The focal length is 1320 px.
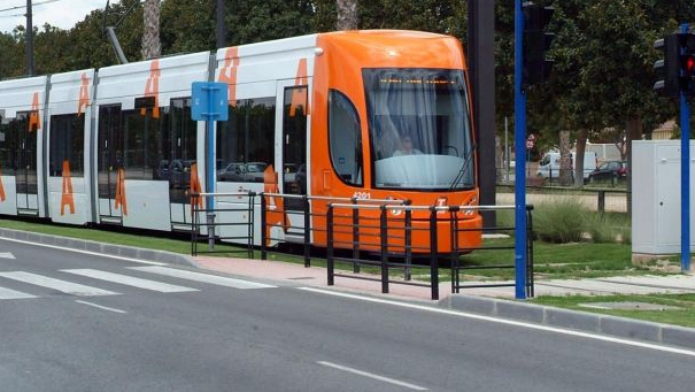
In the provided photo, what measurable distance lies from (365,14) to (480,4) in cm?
2678

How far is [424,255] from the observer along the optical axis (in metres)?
20.3

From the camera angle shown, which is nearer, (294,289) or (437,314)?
(437,314)

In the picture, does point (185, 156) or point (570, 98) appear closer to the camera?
point (185, 156)

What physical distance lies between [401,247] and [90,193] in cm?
1296

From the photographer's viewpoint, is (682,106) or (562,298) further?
(682,106)

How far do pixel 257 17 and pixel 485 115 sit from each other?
4250 cm

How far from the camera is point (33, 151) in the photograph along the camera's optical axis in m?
31.5

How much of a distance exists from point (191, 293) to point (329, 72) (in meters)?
5.57

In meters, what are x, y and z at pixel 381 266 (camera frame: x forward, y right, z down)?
(17.06, 0.44, 0.90)

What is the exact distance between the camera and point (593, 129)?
126 feet

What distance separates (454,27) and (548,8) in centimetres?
2393

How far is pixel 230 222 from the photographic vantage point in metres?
23.3

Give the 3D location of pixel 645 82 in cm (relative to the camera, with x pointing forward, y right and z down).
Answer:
(3406, 761, -292)

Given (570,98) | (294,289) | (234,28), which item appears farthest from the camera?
(234,28)

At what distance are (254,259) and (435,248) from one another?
672 cm

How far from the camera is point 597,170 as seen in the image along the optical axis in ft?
241

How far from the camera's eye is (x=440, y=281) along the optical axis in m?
18.5

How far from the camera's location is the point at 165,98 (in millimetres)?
26168

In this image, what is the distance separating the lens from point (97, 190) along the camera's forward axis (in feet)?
94.8

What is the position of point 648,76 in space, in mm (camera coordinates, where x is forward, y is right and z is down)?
(33960, 7675, -3056)

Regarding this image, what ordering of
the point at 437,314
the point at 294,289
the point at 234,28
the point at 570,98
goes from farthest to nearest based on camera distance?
the point at 234,28, the point at 570,98, the point at 294,289, the point at 437,314

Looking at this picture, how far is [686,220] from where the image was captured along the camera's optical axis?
19.6m
